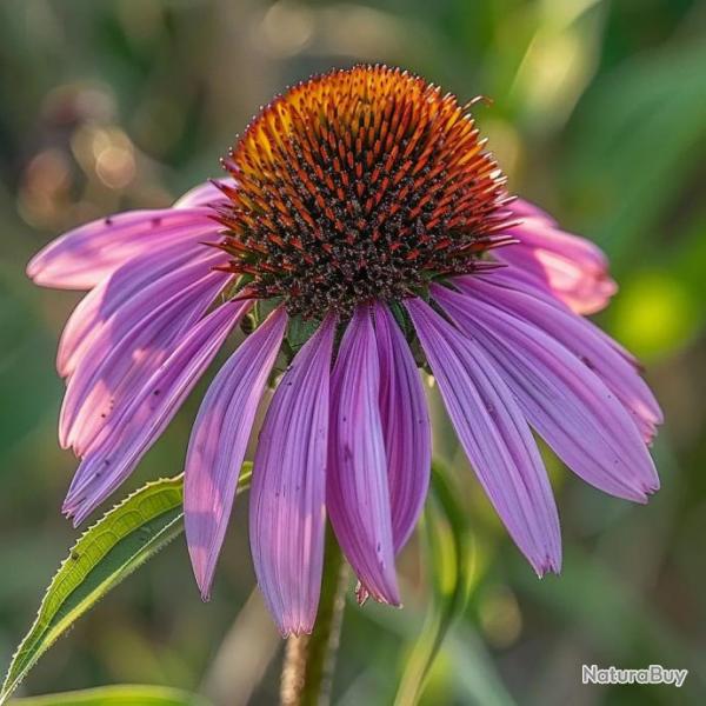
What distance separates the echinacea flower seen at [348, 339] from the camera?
Around 21.6 cm
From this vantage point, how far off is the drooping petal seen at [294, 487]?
Around 20.0 cm
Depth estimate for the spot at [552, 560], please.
Around 19.9 cm
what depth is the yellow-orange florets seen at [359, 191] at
Around 22.7 cm
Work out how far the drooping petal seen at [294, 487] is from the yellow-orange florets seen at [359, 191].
Around 4.6 cm
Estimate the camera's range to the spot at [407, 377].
Around 21.2 cm
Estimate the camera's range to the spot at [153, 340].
Around 22.7 cm
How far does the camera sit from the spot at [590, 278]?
Around 25.5 cm
